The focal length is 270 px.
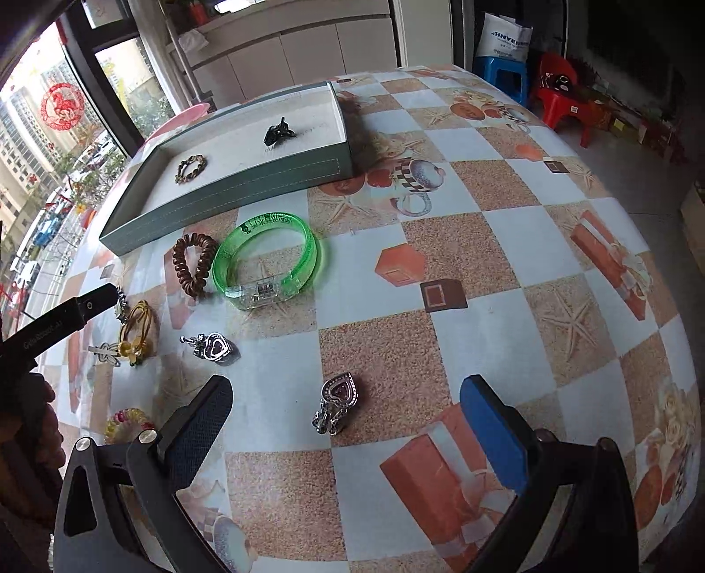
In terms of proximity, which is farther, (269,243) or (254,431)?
(269,243)

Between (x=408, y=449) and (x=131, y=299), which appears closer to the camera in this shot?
(x=408, y=449)

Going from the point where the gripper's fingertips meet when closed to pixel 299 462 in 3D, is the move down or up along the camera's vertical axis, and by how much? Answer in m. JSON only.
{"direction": "down", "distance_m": 0.046}

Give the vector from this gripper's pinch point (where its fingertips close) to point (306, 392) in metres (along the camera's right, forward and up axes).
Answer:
(-0.022, 0.008, -0.012)

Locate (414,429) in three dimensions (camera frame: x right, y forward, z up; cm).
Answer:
(3.4, 11.9, -6.3)

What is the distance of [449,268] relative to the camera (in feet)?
0.513

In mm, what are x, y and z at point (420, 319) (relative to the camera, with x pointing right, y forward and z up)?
(41, 145, -10)

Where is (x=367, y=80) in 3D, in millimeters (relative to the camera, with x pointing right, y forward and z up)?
(37, 342, 368)

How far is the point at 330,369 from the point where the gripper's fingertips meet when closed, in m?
0.015

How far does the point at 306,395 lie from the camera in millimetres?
136

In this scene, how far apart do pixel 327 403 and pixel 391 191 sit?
158 millimetres

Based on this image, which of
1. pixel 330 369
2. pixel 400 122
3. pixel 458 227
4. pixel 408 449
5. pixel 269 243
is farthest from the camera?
pixel 400 122

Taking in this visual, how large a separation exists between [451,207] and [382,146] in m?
0.104

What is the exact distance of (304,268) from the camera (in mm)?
161

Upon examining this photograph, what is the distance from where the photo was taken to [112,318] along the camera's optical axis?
0.625 feet

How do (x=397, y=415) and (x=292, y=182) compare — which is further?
(x=292, y=182)

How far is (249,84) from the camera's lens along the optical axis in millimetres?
1061

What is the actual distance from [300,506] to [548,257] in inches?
8.43

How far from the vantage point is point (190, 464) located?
0.214ft

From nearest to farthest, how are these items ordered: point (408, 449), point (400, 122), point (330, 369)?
point (408, 449) < point (330, 369) < point (400, 122)

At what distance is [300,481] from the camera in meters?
0.114

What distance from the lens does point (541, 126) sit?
0.709 feet

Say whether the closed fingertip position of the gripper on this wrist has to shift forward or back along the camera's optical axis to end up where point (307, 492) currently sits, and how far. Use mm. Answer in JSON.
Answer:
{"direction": "back", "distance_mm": 19}

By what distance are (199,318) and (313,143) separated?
0.666 ft

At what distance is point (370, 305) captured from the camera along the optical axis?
0.506ft

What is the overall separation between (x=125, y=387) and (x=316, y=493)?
16.9 centimetres

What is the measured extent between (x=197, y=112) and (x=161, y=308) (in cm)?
120.4
